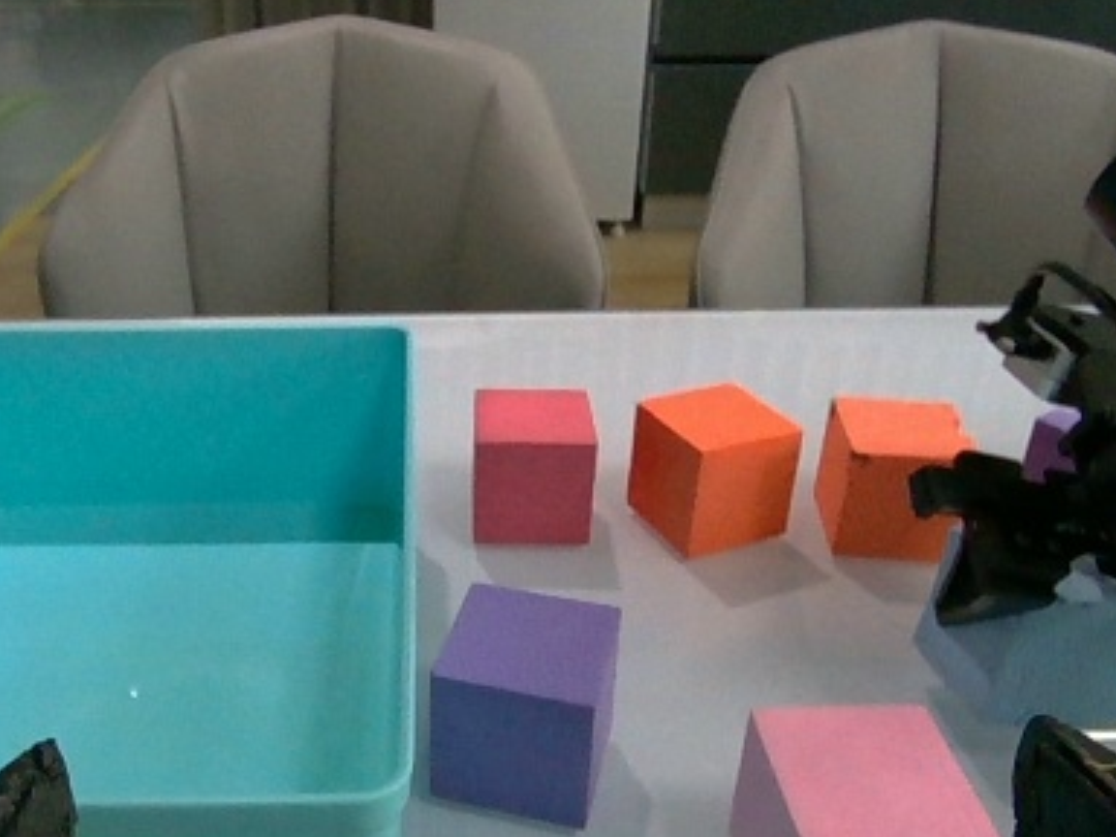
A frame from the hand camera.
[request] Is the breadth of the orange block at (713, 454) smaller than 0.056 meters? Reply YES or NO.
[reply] NO
